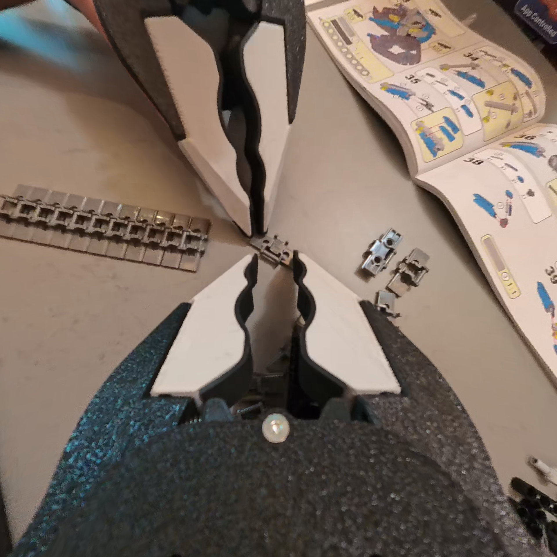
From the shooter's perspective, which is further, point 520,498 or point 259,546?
point 520,498

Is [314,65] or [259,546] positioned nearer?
[259,546]

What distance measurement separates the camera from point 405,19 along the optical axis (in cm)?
21.5

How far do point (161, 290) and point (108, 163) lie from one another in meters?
0.105

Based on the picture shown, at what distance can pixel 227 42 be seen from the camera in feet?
0.392

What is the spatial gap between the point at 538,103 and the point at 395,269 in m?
0.183

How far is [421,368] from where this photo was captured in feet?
0.224

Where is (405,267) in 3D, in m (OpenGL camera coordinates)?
(0.087, 0.007, -0.161)

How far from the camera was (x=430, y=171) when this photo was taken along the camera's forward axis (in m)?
0.181

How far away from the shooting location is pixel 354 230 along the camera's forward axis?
6.72 inches

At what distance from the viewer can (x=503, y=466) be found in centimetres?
14.1

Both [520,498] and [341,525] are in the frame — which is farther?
[520,498]

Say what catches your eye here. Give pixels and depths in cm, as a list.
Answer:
- open instruction booklet (452, 120): 17.5 cm
- link (272, 248): 16.1 cm

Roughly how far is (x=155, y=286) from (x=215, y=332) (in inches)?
3.74

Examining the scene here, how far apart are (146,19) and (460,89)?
217mm

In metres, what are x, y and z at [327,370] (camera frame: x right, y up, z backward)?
(0.014, -0.027, -0.068)

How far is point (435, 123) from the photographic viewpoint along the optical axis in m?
0.173

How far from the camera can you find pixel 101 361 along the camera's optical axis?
142 mm
